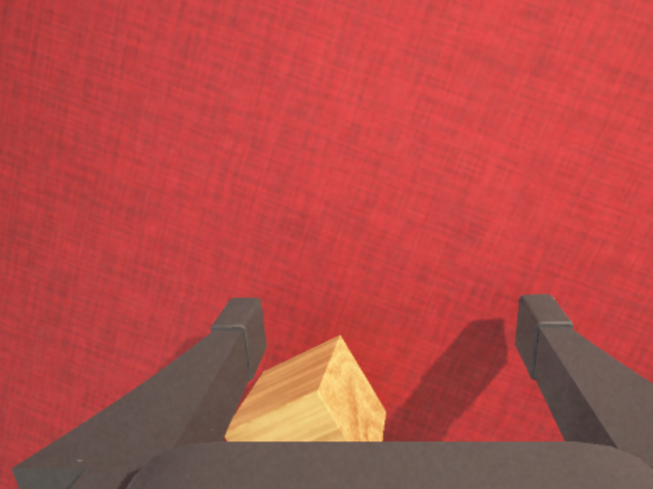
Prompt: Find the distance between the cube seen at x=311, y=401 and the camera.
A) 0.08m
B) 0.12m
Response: B) 0.12m

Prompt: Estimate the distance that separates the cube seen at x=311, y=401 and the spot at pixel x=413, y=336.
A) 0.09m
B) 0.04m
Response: B) 0.04m

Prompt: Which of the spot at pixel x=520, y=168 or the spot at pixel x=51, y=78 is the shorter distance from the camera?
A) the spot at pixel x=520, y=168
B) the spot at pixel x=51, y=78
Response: A) the spot at pixel x=520, y=168

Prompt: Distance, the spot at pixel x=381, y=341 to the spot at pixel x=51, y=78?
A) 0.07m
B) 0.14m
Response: B) 0.14m

